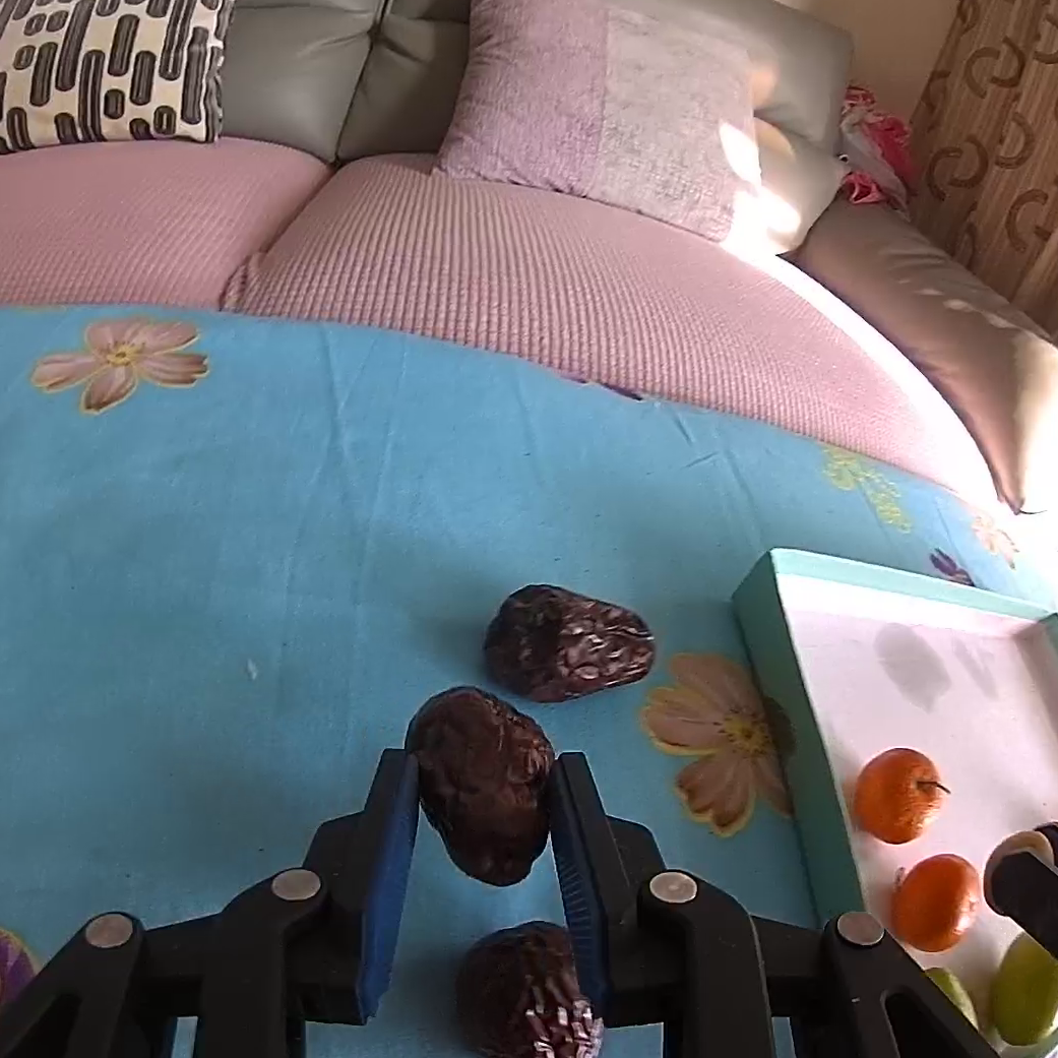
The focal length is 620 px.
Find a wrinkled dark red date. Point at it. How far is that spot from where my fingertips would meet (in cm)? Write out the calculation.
Where the fingertips would meet: at (475, 766), depth ≈ 13.1 cm
Wrinkled dark red date: at (485, 756), depth ≈ 12.1 cm
Ahead = object depth - fingertip depth = 12.1 - 13.1 = -1.0 cm
Right of the fingertips ≈ 0.2 cm
Down from the fingertips ≈ -0.5 cm
Total distance = sqrt(ahead^2 + right^2 + down^2) = sqrt((-1.0)^2 + 0.2^2 + (-0.5)^2) = 1.1 cm
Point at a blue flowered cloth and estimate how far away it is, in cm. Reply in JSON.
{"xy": [39, 618], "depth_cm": 16.3}
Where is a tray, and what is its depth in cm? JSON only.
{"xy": [874, 660], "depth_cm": 24.5}
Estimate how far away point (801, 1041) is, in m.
0.060
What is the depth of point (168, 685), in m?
0.165
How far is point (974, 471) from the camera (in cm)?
47.7
